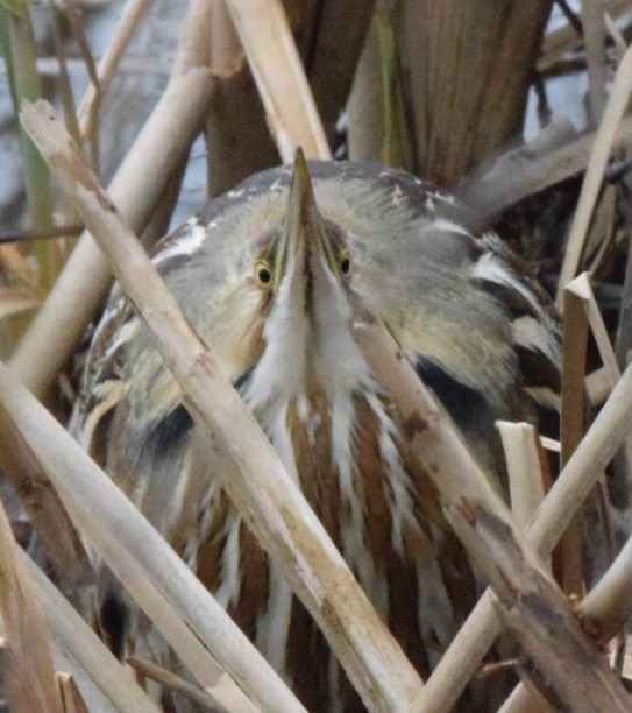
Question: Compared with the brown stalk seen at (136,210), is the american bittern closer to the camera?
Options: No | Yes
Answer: Yes

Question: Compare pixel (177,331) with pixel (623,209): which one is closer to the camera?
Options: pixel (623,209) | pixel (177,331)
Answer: pixel (177,331)

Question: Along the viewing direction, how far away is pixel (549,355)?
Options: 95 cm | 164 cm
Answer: 95 cm

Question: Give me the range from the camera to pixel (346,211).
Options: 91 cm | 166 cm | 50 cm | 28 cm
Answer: 91 cm

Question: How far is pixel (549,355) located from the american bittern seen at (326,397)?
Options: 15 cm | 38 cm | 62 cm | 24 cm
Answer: 15 cm

